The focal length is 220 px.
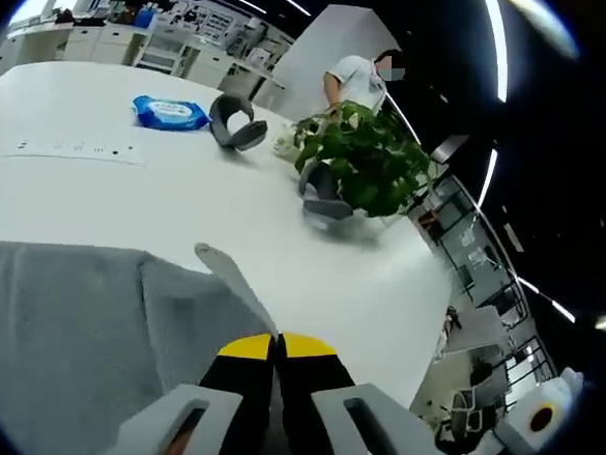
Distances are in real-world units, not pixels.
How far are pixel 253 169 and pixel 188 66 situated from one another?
234.5cm

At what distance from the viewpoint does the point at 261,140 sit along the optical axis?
17.94 inches

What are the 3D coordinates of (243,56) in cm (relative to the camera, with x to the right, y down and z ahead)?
(-79.7, -252.5, 240.9)

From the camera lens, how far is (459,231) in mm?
5150

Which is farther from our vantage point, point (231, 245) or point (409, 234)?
point (409, 234)

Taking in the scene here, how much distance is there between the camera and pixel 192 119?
0.402m

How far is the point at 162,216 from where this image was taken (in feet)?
0.804

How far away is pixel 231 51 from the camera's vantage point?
2.207 m

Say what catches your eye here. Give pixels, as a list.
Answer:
- white desk (86,204)
- grey towel (76,323)

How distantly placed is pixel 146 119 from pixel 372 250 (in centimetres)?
66.0

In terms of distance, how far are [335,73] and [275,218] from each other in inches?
52.92

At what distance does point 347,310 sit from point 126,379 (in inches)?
13.79

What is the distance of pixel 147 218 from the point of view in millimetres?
227

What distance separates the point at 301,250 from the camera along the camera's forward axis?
39.8 cm

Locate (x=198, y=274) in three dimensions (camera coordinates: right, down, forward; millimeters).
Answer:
(-120, 54, 229)

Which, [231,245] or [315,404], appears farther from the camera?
[231,245]

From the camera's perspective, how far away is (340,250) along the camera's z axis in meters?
0.490

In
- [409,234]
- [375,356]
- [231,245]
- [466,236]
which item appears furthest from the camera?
[466,236]
